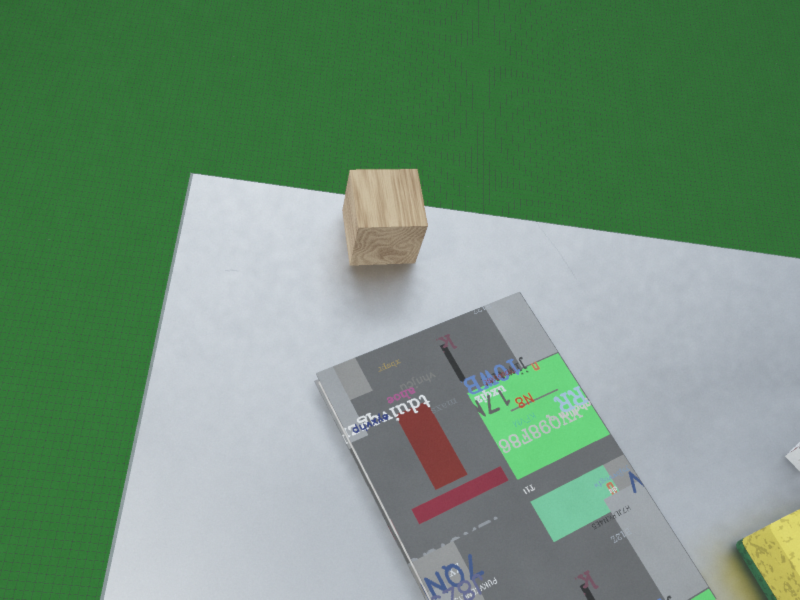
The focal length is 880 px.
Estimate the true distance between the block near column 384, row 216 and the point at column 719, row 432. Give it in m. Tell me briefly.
Best guess: 0.227 m.
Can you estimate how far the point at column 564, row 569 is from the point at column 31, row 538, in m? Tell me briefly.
Estimated: 1.078 m.
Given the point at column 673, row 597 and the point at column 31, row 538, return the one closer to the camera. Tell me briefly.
The point at column 673, row 597, I think.
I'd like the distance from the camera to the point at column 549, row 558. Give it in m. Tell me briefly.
Around 0.438 m.
